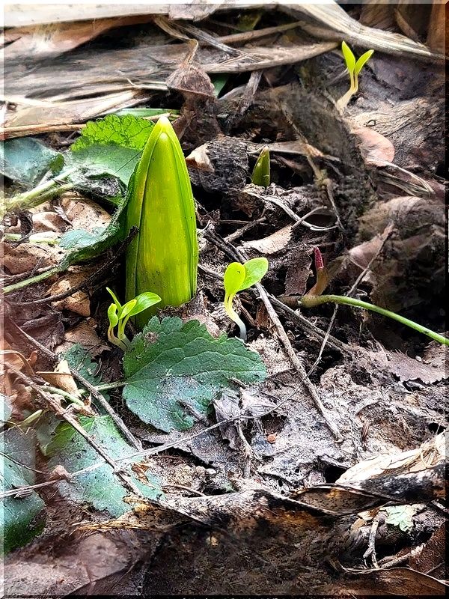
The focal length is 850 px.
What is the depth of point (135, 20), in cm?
39.2
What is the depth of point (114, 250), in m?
0.288
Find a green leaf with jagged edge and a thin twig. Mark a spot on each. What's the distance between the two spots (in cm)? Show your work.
Green leaf with jagged edge: at (182, 372), depth ≈ 27.1 cm
Thin twig: at (280, 335), depth ≈ 29.7 cm
Offset in the image plane ≈ 3.5 cm
Depth offset = 29.7 − 27.1 = 2.6 cm
Distance = √(offset in the image plane² + depth offset²) = √(3.5² + 2.6²) = 4.4 cm
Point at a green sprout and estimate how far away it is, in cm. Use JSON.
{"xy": [162, 223], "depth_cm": 26.8}
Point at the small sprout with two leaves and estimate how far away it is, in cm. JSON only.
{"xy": [241, 283], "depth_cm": 27.4}
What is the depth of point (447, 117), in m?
0.365
